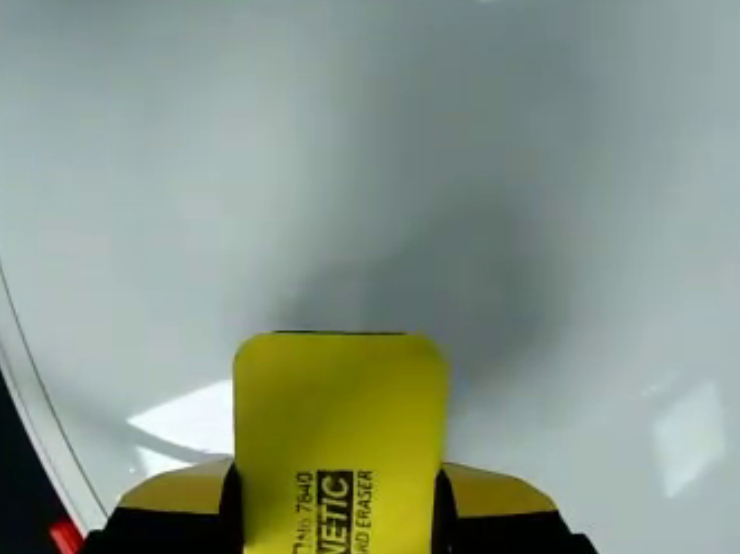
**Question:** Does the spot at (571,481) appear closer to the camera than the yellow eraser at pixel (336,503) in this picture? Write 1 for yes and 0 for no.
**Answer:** 0

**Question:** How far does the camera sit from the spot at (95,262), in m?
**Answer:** 0.149

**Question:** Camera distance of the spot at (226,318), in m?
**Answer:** 0.155

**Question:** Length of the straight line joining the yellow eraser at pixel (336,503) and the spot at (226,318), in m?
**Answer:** 0.083

